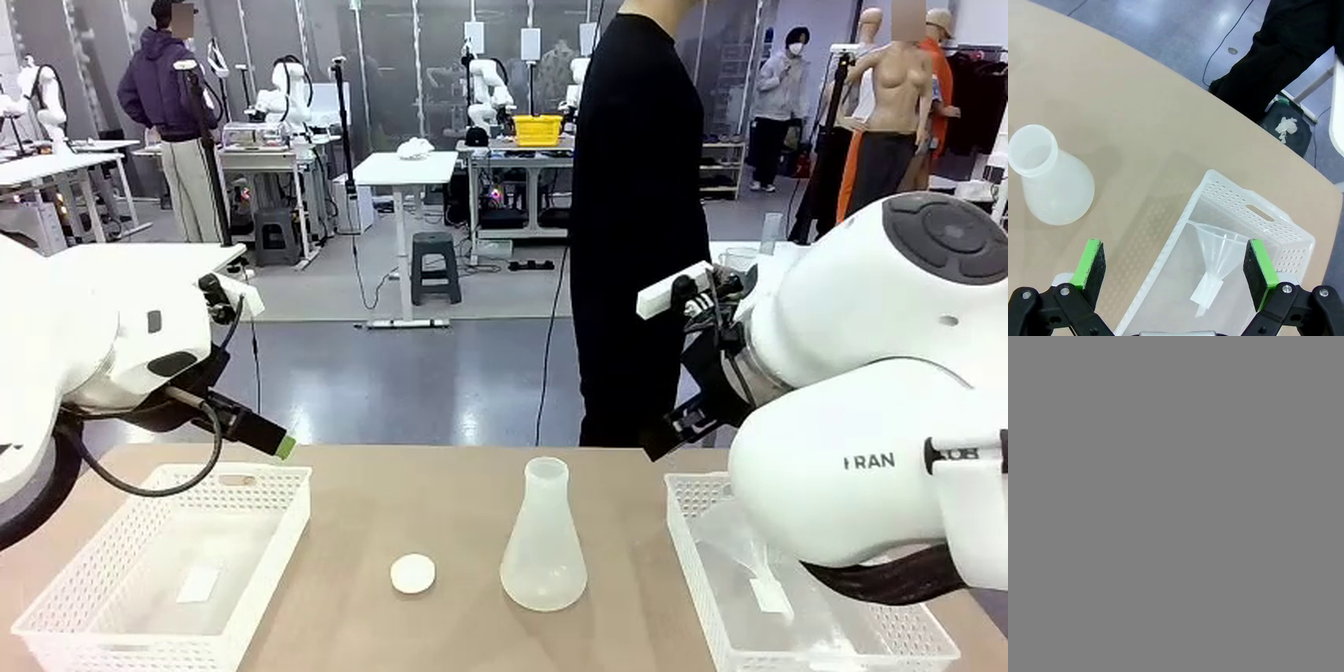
Prompt: I need to know which is nearer the camera, the flask at (1049, 179) or the spot at (1056, 196).
Response: Between the flask at (1049, 179) and the spot at (1056, 196), the one that comes first in depth is the flask at (1049, 179).

Prompt: What's the as-the-crow-flies distance from the flask at (1049, 179) to the spot at (1056, 196) (cm)? Roughly is fine.
Response: Taking depth into account, the flask at (1049, 179) and the spot at (1056, 196) are 5 centimeters apart.

Prompt: Looking at this photo, is the spot at (1317, 110) or the spot at (1274, 152) farther from where the picture was taken?
Response: Between the spot at (1317, 110) and the spot at (1274, 152), the more distant from the lens is the spot at (1317, 110).

